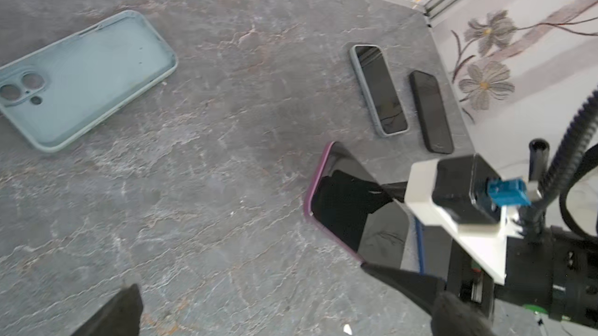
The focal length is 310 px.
Q1. Imagine wiping the image blank with a sideways stroke beginning at the left border. Does the light blue case at pixel [57, 90] vanish ahead of the centre point?
A1. Yes

Q2. Which answer, left or right, is the true side of the gripper where the purple-edged phone sits in the camera view?
A2. Right

